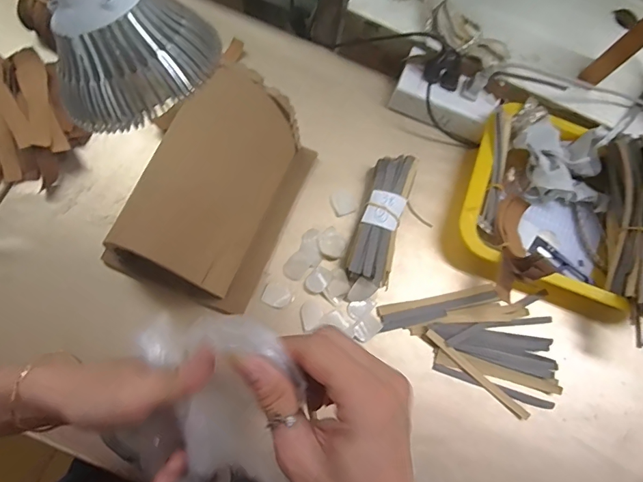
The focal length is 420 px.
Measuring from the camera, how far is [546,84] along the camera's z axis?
1.634 feet

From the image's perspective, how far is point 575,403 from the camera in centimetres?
44.6

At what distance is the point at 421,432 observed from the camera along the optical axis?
1.384 feet

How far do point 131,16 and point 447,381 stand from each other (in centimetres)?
41.7

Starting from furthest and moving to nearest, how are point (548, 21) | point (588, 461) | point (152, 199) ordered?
point (548, 21), point (588, 461), point (152, 199)

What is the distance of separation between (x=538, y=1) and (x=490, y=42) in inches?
4.54

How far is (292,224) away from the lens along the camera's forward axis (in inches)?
18.43

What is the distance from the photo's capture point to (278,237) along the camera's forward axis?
1.514ft

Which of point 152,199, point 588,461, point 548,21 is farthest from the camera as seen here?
point 548,21

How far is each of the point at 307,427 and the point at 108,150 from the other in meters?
0.402

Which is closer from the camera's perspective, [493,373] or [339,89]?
[493,373]

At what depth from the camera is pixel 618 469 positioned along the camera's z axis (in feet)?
1.395

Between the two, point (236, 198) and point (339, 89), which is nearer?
point (236, 198)

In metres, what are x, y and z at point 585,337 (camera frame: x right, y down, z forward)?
(0.296, 0.109, 0.476)

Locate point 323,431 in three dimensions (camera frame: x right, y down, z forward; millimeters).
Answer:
(1, 95, 208)

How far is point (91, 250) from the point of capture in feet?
1.429

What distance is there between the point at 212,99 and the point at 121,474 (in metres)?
0.364

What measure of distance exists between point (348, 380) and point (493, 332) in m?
0.311

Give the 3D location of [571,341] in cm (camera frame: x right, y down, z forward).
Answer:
(28.0, 11.2, 47.4)

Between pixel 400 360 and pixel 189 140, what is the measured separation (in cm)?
30.4

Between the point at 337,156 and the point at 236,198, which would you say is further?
the point at 337,156

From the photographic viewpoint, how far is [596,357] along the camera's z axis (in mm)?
464

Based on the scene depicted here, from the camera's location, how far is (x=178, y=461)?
24.0cm
